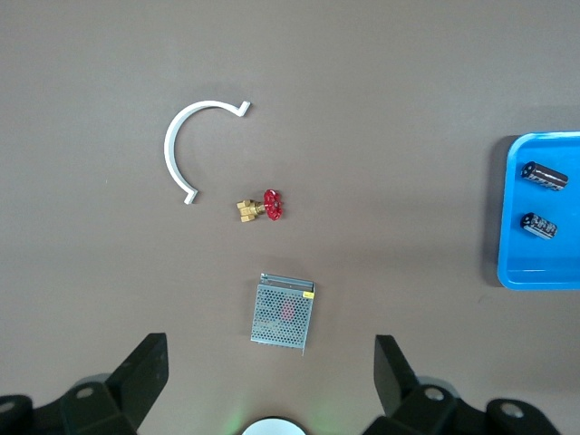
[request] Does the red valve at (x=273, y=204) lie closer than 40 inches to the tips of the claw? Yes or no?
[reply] Yes.
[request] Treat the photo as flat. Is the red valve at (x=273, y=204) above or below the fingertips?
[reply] Above.
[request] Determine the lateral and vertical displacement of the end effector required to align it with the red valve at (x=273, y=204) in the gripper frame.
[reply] Left by 0.9 inches, up by 2.1 inches.
